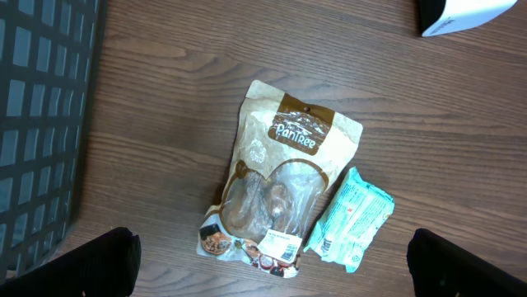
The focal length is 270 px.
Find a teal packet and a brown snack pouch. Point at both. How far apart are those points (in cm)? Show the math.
Teal packet: at (356, 214), depth: about 33.8 cm
Brown snack pouch: at (297, 139), depth: about 33.5 cm
Difference across the image: about 12.2 cm
Depth difference = 33.8 - 33.5 = 0.3 cm
Total distance = sqrt(difference across the image^2 + depth difference^2) = sqrt(12.2^2 + 0.3^2) = 12.2 cm
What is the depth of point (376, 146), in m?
0.362
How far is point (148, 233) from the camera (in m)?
0.351
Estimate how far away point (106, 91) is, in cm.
32.9
